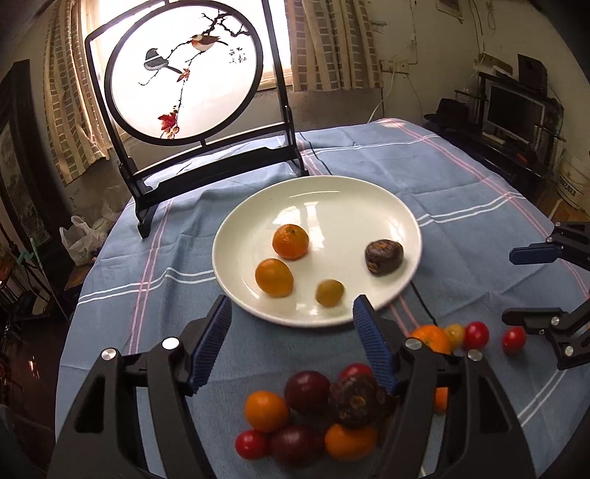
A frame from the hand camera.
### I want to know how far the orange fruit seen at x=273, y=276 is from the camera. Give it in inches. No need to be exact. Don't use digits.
nine inches

